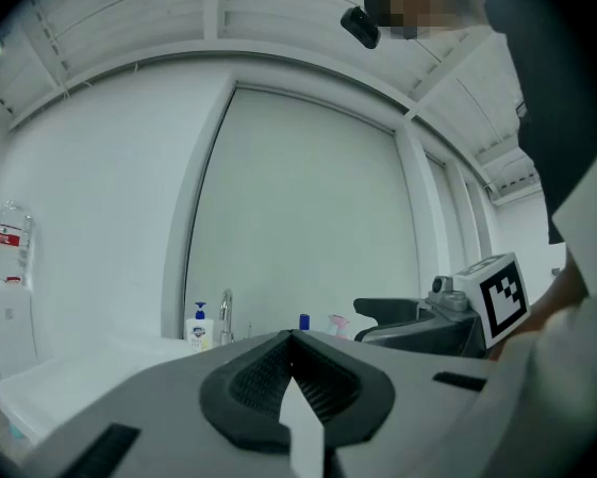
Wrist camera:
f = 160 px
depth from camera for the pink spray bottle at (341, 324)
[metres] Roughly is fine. 0.48
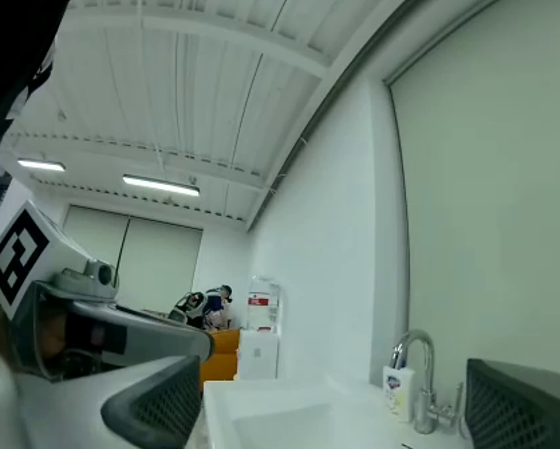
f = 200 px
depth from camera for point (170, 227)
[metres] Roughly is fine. 4.19
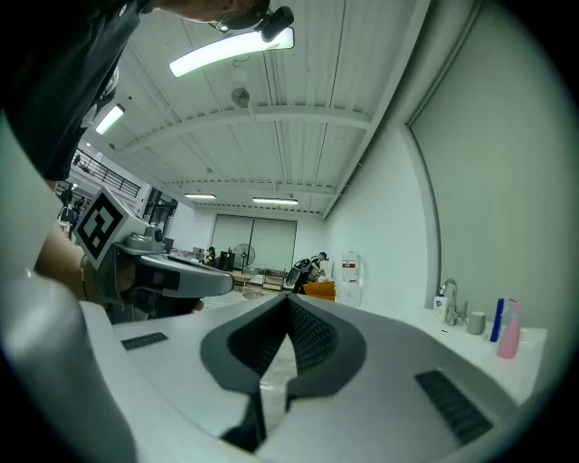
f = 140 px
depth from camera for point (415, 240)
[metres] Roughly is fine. 0.82
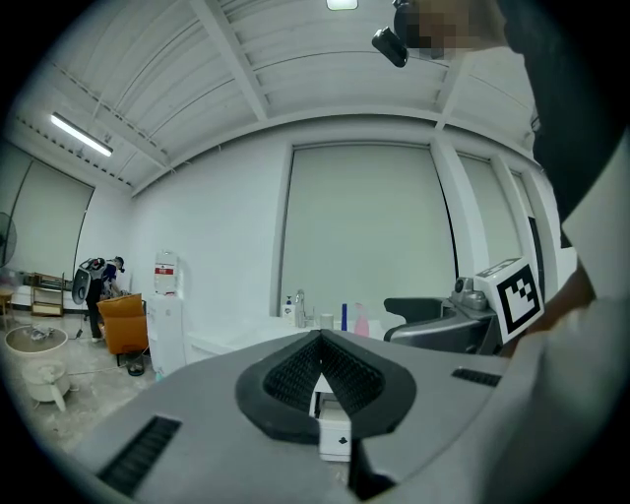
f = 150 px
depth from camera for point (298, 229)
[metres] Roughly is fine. 1.25
